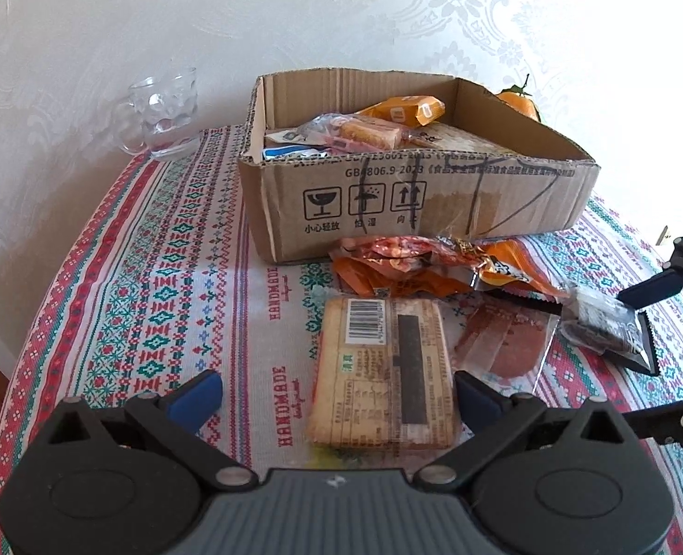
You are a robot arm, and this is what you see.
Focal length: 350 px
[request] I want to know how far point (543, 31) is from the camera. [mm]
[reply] 371 millimeters.
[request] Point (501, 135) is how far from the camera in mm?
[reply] 322 millimeters.
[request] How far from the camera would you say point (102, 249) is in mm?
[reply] 228 millimeters.
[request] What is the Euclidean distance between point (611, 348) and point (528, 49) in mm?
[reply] 484 millimeters.
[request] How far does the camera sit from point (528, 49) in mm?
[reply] 394 millimeters.
